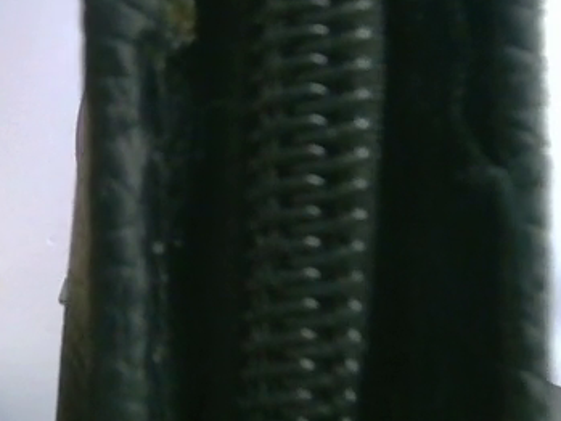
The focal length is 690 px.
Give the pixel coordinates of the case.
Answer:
(296, 169)

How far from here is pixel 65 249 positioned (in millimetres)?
742

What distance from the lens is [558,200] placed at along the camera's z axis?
779mm

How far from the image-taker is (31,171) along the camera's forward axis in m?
0.732

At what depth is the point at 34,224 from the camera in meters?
0.737

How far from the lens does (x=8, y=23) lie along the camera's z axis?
71.8cm
